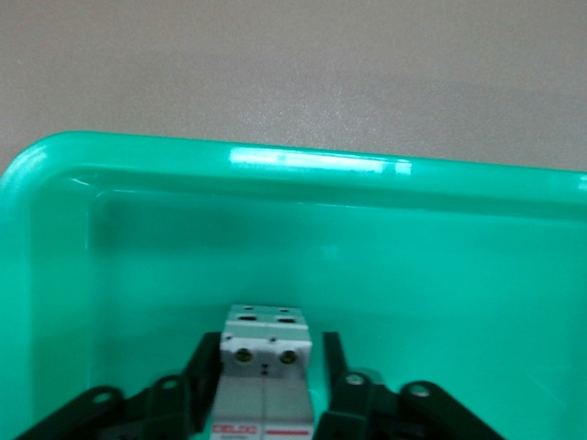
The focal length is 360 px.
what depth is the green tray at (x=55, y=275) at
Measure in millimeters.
Approximately 157 mm

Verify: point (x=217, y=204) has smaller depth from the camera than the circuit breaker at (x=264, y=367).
No

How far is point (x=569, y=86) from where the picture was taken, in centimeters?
Approximately 18 cm

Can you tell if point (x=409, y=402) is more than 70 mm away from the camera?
Yes

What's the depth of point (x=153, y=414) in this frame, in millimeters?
Approximately 96 mm

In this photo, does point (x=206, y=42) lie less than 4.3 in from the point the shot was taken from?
No

